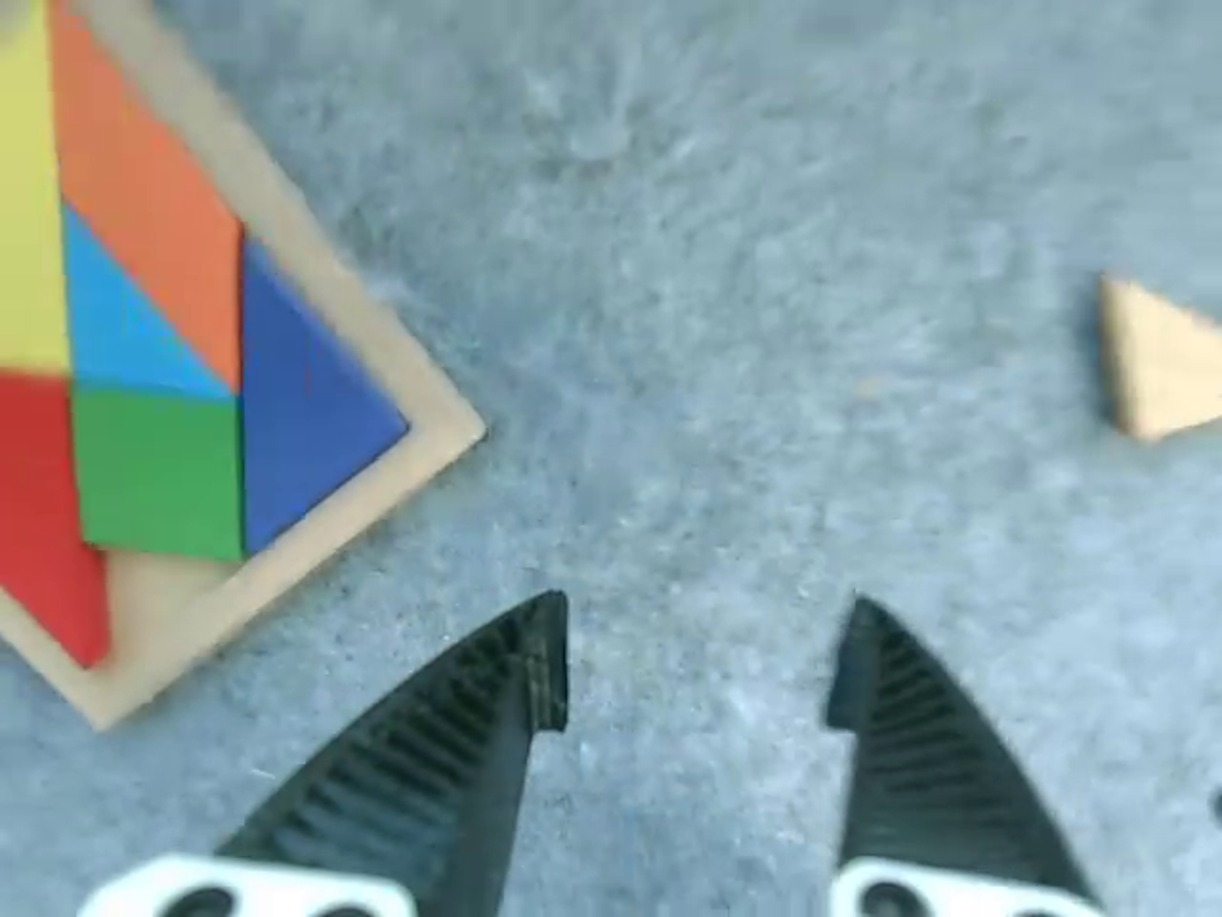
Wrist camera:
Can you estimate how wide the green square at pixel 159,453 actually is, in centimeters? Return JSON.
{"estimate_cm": 3.5}

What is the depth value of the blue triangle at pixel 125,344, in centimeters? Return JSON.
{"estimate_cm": 17.4}

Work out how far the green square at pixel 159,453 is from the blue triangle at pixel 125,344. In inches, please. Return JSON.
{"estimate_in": 0.9}

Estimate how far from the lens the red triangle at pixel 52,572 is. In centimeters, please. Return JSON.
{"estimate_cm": 19.1}

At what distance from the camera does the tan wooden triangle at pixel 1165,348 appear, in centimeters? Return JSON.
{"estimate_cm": 15.9}

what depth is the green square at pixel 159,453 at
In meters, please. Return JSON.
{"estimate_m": 0.181}

